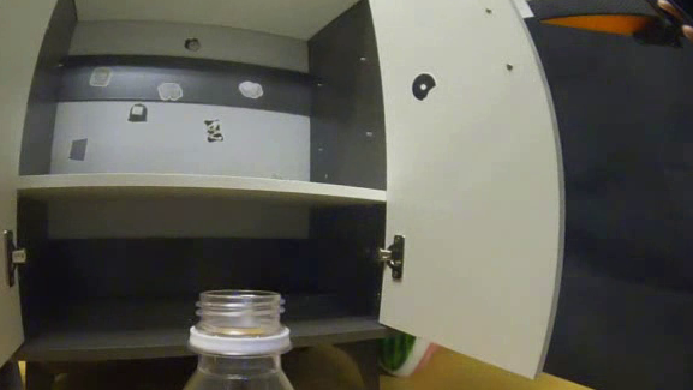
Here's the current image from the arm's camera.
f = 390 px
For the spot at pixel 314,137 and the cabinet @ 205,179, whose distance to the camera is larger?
spot at pixel 314,137
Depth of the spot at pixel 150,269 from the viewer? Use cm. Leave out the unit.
55.8
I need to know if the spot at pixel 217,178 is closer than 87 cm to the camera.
Yes
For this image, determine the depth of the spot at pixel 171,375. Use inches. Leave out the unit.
17.7
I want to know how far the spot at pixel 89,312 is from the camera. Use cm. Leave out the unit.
41.3
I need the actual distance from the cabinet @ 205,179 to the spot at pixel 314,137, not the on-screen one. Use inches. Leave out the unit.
15.2
